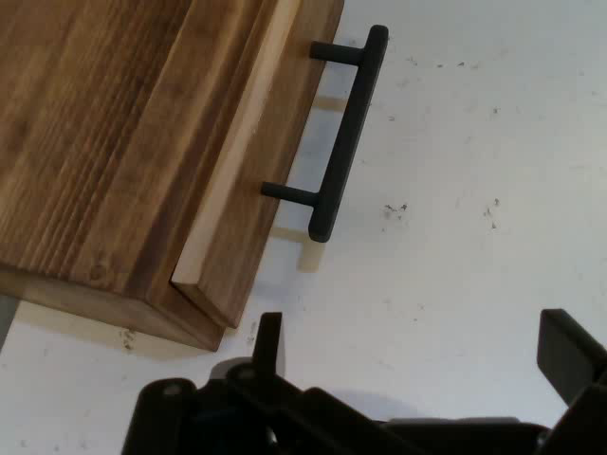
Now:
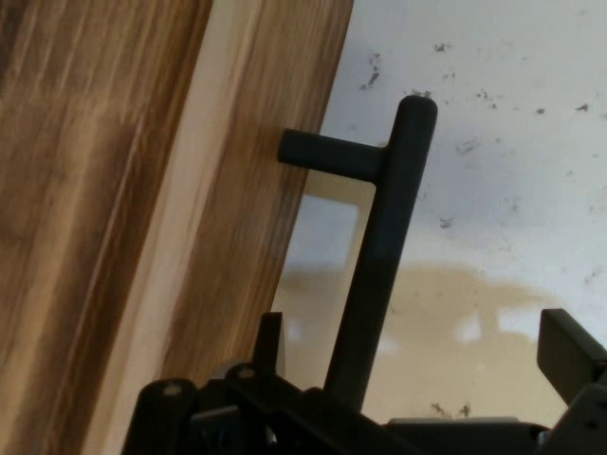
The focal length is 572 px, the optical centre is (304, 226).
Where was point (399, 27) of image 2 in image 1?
[366, 28]
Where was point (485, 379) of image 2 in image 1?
[414, 191]
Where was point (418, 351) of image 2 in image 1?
[378, 180]
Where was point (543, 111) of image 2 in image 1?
[442, 66]
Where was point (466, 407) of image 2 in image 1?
[404, 205]
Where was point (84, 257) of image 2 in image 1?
[241, 39]
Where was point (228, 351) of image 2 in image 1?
[279, 145]
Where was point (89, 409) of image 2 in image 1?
[237, 102]
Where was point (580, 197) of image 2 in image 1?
[462, 103]
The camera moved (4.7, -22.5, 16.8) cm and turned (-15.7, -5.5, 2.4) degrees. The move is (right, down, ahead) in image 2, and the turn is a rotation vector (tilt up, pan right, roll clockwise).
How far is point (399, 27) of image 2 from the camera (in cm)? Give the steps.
In image 1: (366, 28)
Lens distortion: small
Without the rotation = (366, 28) rotated by (15.7, 5.5, -2.4) degrees = (423, -181)
Disparity in y = -181 - 27 = -208 px
Pixels from centre = -181 - 226 = -407 px
Depth = (focal length · move down - pixels from centre · move ahead) / disparity = (572 · (-22.5) - (-407) · 16.8) / (-208) = (-12870 - (-6837.6)) / (-208) = -6032.4 / (-208) = 29.0 cm
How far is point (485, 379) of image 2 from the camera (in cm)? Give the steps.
In image 1: (414, 191)
Lens distortion: small
Without the rotation = (414, 191) rotated by (15.7, 5.5, -2.4) degrees = (476, 17)
Disparity in y = 17 - 379 = -362 px
Pixels from centre = 17 - 226 = -209 px
Depth = (focal length · move down - pixels from centre · move ahead) / disparity = (572 · (-22.5) - (-209) · 16.8) / (-362) = (-12870 - (-3511.2)) / (-362) = -9358.8 / (-362) = 25.9 cm
